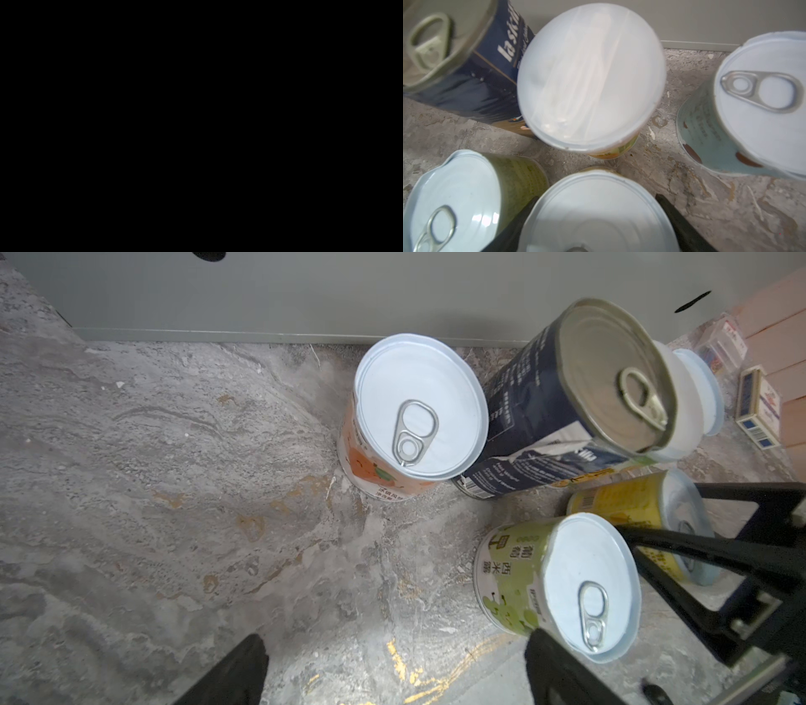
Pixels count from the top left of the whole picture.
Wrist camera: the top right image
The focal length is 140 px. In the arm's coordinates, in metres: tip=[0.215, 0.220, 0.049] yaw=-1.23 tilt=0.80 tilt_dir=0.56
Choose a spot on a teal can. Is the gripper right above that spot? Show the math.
Teal can: pixel (708, 135)
Spot straight below the gripper: (592, 203)
Error right in the image ≈ 0.075 m
Error up in the image ≈ 0.038 m
Image right, in the arm's axes = (cos(yaw), sin(yaw)) = (cos(-1.23), sin(-1.23)) = (0.334, -0.942)
Image up, in the arm's axes = (-sin(yaw), cos(yaw)) = (0.942, 0.334)
Move = error right × image right + error up × image up = 0.075 × (0.334, -0.942) + 0.038 × (0.942, 0.334) = (0.061, -0.058) m
New position = tip + move = (0.215, 0.220) + (0.061, -0.058) = (0.276, 0.162) m
Distance to move = √(0.061² + (-0.058)²) = 0.084 m
Lined up (within 0.02 m)? 0.084 ≥ 0.02, so no
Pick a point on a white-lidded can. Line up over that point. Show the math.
White-lidded can: pixel (590, 76)
Spot straight below the gripper: (592, 203)
Error right in the image ≈ 0.011 m
Error up in the image ≈ 0.058 m
Image right, in the arm's axes = (cos(yaw), sin(yaw)) = (cos(-1.23), sin(-1.23)) = (0.334, -0.942)
Image up, in the arm's axes = (-sin(yaw), cos(yaw)) = (0.942, 0.334)
Move = error right × image right + error up × image up = 0.011 × (0.334, -0.942) + 0.058 × (0.942, 0.334) = (0.058, 0.009) m
New position = tip + move = (0.215, 0.220) + (0.058, 0.009) = (0.273, 0.229) m
Distance to move = √(0.058² + 0.009²) = 0.059 m
Lined up before the move (within 0.02 m)? 0.059 ≥ 0.02, so no
